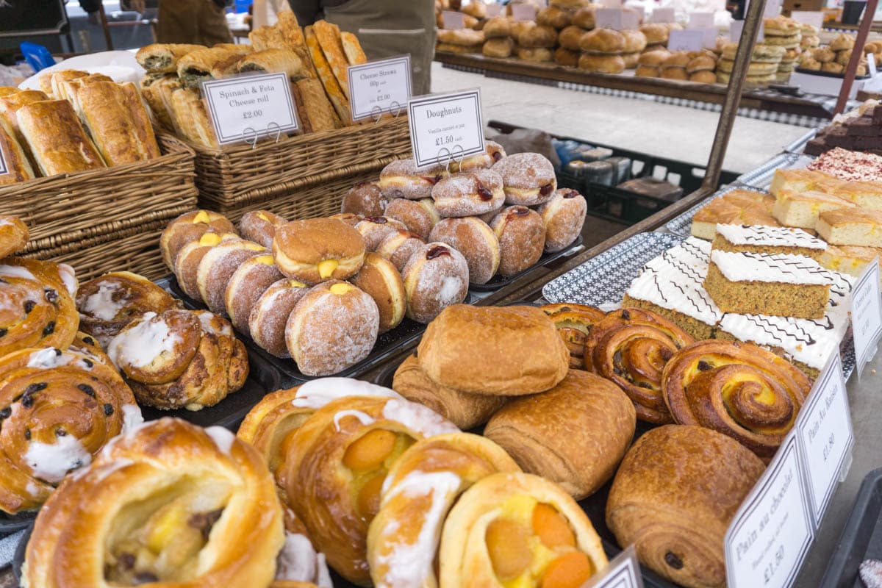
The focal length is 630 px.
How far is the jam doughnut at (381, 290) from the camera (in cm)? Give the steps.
Edges: (365, 256), (402, 320)
Real size ~ 7.5 cm
Apparent size = sqrt((402 - 365)**2 + (320 - 256)**2) = 74 px
Distance = focal length * real size / apparent size = 630 * 7.5 / 74 = 63.9 cm
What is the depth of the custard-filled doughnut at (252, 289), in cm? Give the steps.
Edges: (271, 254), (231, 321)
Real size ~ 7.9 cm
Apparent size = sqrt((271 - 231)**2 + (321 - 254)**2) = 78 px
Distance = focal length * real size / apparent size = 630 * 7.9 / 78 = 63.8 cm
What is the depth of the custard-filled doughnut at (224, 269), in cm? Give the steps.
Edges: (253, 242), (208, 308)
Real size ~ 8.5 cm
Apparent size = sqrt((253 - 208)**2 + (308 - 242)**2) = 80 px
Distance = focal length * real size / apparent size = 630 * 8.5 / 80 = 66.9 cm
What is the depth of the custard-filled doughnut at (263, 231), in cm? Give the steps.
Edges: (241, 217), (275, 233)
Real size ~ 4.4 cm
Apparent size = sqrt((275 - 241)**2 + (233 - 217)**2) = 38 px
Distance = focal length * real size / apparent size = 630 * 4.4 / 38 = 72.9 cm
